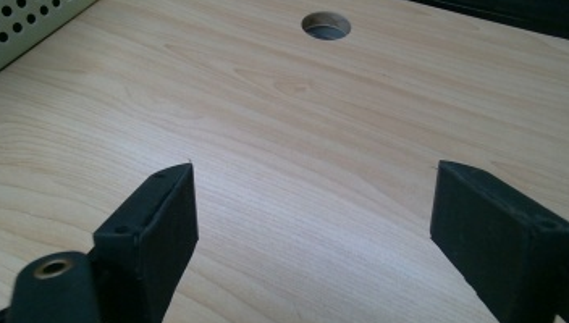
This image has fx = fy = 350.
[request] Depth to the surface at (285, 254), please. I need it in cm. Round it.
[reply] The z-distance from the camera to the surface at (285, 254) is 21cm.
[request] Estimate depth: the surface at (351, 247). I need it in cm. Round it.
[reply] In this image, the depth of the surface at (351, 247) is roughly 22cm.
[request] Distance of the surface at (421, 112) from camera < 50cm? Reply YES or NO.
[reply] YES
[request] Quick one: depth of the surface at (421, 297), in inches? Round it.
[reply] In camera coordinates, the surface at (421, 297) has a depth of 8in.
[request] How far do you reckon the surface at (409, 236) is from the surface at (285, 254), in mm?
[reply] Taking depth into account, the surface at (409, 236) and the surface at (285, 254) are 80mm apart.
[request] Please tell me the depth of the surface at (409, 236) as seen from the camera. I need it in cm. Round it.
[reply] The surface at (409, 236) lies at roughly 22cm from the camera.
